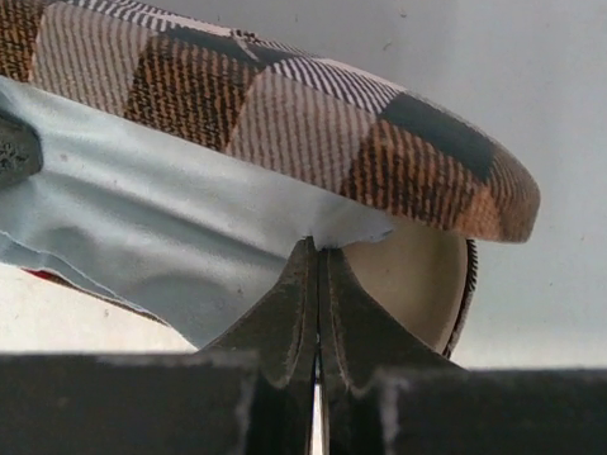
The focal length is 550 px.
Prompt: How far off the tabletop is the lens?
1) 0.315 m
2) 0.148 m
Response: 2

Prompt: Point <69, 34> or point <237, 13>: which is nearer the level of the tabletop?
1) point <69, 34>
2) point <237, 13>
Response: 2

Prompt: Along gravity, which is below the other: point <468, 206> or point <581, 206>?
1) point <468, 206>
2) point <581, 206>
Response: 2

